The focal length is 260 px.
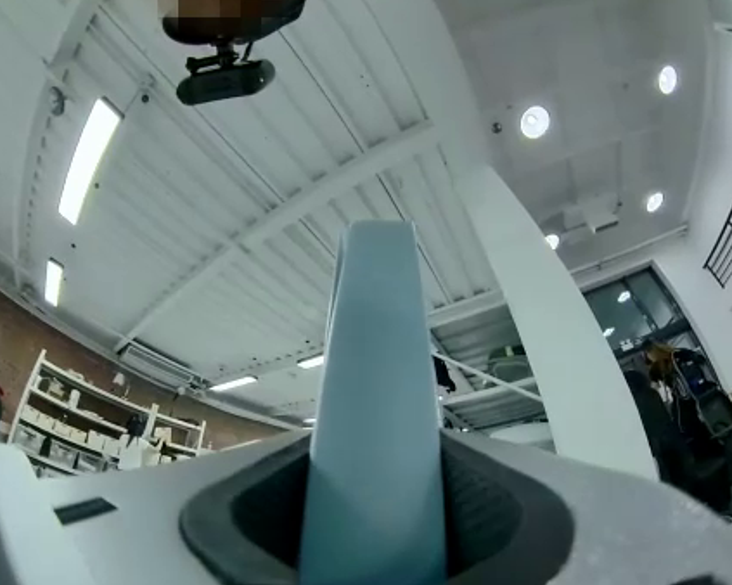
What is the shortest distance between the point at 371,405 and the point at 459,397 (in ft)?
3.91

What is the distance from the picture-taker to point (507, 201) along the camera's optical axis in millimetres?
1236

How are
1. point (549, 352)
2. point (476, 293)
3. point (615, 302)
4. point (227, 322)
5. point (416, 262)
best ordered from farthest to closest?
point (615, 302) > point (227, 322) > point (476, 293) > point (549, 352) > point (416, 262)

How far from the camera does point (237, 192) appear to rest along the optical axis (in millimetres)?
1873

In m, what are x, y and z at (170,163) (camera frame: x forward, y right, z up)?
(1.623, -1.488, 0.986)

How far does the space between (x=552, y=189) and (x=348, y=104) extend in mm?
5527

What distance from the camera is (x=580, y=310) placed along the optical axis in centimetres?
76.7

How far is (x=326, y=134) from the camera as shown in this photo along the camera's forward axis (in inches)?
62.21

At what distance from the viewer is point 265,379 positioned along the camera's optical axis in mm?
4650

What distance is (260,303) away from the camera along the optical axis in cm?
293.0

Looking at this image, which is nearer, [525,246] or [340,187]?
[525,246]

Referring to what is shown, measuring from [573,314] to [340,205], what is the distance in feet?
5.70

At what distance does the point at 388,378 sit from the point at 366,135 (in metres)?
1.85

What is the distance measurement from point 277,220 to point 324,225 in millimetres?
421

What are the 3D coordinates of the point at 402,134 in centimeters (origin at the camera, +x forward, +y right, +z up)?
(154.5, 22.9, 103.1)

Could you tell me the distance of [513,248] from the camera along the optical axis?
107.0cm

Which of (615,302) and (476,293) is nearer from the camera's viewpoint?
(476,293)

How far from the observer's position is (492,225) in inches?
47.54

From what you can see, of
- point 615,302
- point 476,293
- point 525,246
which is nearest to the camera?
point 525,246

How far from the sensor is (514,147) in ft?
14.02

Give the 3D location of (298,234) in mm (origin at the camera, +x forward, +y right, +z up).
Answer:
(2212, -586, 505)

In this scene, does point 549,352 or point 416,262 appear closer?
point 416,262

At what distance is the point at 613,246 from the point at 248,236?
762.3 centimetres
